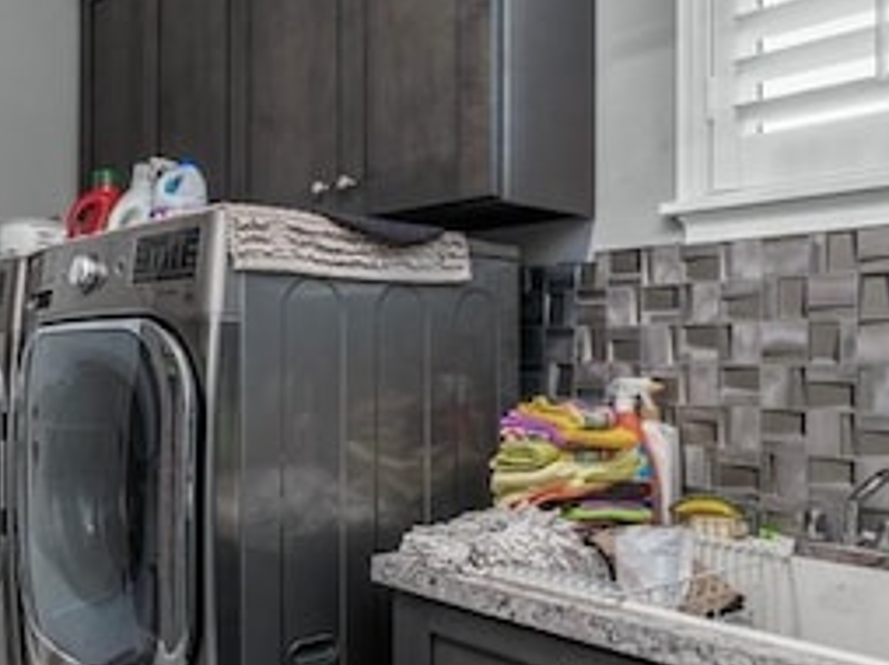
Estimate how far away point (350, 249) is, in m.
1.435
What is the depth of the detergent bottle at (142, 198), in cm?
186.9
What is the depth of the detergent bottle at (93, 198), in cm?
207.4
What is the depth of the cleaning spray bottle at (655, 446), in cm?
159.9
